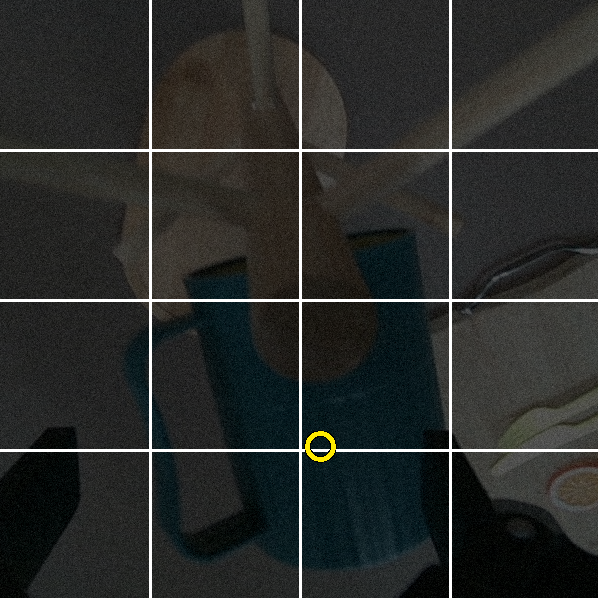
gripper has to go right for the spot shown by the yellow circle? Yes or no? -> yes
